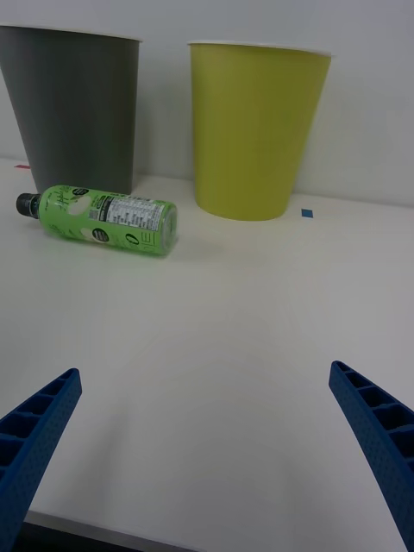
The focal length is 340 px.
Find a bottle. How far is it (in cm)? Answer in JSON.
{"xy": [122, 221], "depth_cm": 38.3}
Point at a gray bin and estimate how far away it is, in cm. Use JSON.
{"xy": [71, 108], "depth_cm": 44.7}
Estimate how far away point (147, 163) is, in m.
0.690
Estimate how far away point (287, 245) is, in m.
0.465
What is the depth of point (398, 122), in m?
0.577
